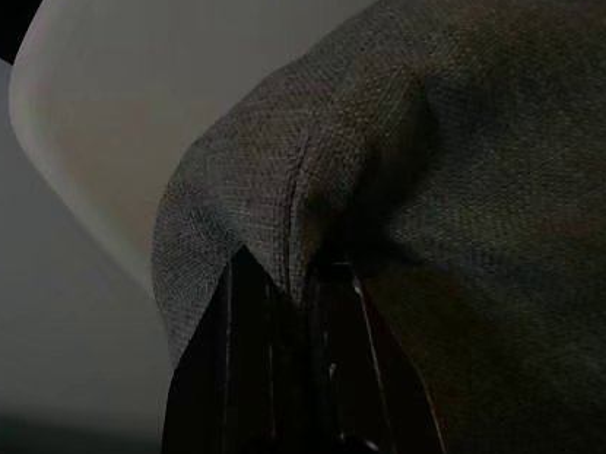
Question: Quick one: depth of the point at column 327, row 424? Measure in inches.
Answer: 2.9

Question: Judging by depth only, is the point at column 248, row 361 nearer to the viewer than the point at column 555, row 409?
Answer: Yes

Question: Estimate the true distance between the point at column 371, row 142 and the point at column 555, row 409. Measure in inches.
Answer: 2.3

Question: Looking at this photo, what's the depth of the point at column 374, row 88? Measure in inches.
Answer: 3.9

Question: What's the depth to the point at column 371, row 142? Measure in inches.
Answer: 3.8

